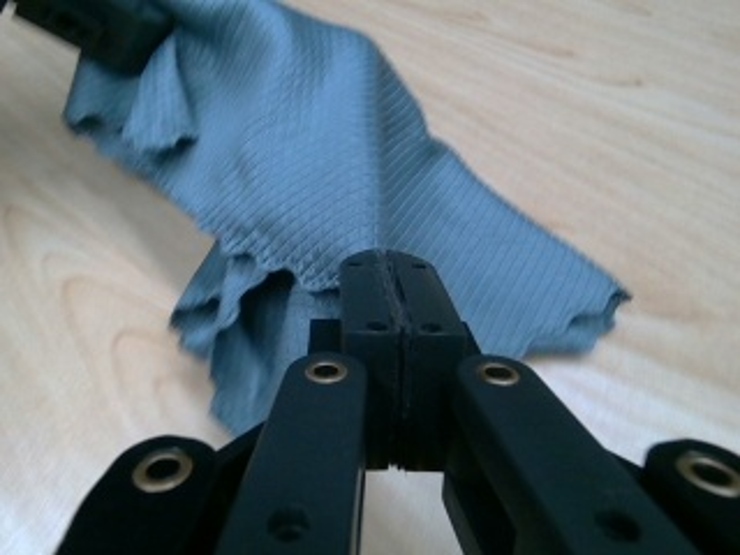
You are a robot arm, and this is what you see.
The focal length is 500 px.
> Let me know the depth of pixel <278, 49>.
About 14.1 cm
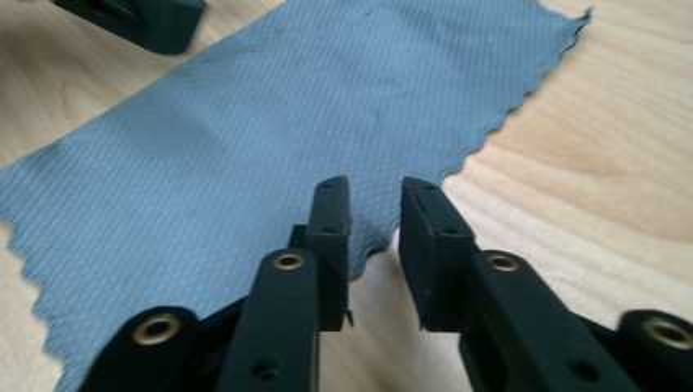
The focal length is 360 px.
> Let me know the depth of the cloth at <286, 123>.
About 14.6 cm
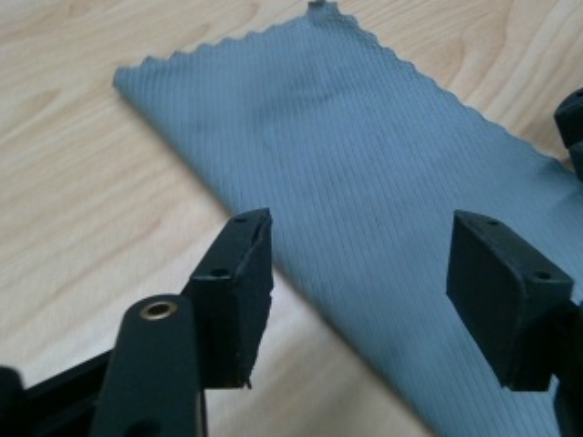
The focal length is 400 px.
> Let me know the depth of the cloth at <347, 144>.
About 17.1 cm
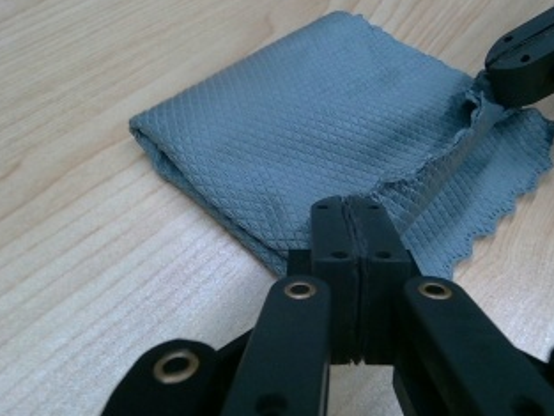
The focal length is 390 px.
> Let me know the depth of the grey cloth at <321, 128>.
About 12.1 cm
